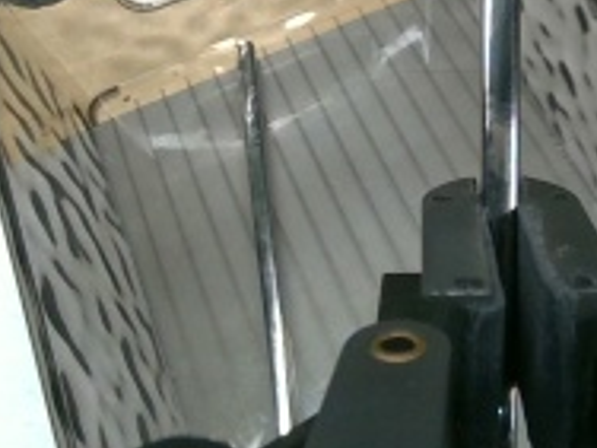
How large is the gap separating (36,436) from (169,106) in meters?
0.117

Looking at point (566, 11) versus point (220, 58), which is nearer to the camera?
point (566, 11)

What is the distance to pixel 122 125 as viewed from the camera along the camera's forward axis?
267mm

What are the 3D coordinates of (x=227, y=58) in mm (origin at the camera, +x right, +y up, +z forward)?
(-26, 63, 268)

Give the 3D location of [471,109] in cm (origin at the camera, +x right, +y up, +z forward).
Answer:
(6.2, 4.1, 23.9)

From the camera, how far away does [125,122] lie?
26.7cm

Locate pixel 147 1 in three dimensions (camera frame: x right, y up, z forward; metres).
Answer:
(-0.050, 0.077, 0.248)

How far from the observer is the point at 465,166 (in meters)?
0.231

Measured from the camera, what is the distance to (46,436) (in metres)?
0.225

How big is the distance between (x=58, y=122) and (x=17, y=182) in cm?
6.1

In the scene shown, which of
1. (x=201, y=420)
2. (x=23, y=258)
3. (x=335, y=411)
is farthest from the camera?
(x=201, y=420)

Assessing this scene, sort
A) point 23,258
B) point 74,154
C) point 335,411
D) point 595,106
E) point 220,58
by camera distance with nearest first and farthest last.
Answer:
point 335,411 < point 23,258 < point 595,106 < point 74,154 < point 220,58

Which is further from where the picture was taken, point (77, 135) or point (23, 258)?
point (77, 135)

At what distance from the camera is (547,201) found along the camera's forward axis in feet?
0.316

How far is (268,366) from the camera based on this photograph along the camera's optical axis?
218 mm

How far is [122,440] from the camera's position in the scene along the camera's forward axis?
170mm

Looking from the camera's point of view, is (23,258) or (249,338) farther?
(249,338)

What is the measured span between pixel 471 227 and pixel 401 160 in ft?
0.483

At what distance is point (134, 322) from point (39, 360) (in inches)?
2.63

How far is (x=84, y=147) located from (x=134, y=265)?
44 mm

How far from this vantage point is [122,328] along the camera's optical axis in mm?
204

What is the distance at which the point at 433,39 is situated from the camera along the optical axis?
0.833 feet

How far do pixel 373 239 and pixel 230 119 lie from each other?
72 millimetres
